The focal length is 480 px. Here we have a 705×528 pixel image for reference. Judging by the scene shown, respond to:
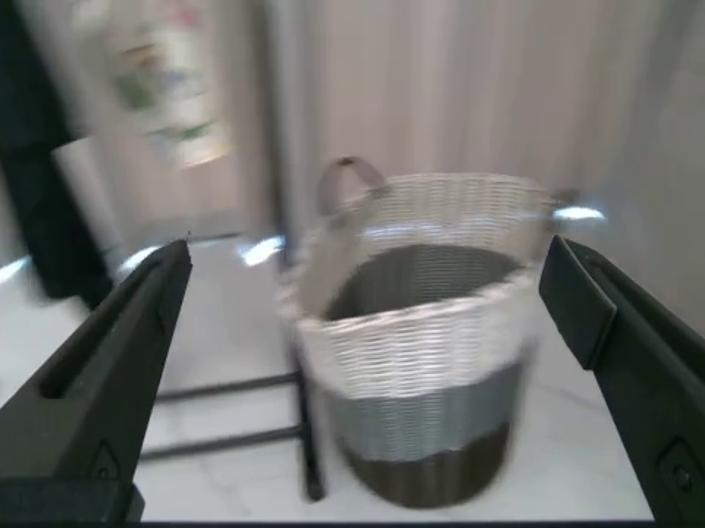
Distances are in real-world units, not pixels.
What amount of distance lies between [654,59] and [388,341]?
4.421ft

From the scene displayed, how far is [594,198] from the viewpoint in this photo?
1.662m

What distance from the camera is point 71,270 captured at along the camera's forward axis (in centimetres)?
70.6

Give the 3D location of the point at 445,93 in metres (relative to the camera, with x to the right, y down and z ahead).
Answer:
(0.265, -0.487, 1.358)

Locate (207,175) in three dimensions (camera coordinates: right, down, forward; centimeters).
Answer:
(-42.9, -26.5, 139.6)

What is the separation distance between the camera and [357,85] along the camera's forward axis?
4.285 ft

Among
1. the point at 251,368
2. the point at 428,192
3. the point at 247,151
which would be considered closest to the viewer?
the point at 428,192

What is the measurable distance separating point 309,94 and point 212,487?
99.3 cm

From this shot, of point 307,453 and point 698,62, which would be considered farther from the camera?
point 698,62

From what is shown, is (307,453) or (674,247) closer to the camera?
(307,453)

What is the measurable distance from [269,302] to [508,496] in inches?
28.40

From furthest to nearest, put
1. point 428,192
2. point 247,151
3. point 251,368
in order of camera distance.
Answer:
point 247,151 → point 251,368 → point 428,192

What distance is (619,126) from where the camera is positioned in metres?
1.502

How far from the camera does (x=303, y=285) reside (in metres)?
0.636

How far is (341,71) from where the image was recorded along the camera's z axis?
1274mm

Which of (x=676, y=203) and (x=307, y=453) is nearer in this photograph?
(x=307, y=453)

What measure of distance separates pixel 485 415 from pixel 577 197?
4.028 feet

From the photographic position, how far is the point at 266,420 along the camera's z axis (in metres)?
0.952

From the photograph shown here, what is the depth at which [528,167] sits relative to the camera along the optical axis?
5.067ft

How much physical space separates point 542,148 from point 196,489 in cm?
134.9

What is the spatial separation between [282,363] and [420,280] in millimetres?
375

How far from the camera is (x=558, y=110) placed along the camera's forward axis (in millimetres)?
1450

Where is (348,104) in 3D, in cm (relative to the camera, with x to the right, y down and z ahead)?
(-1.0, -44.8, 133.4)
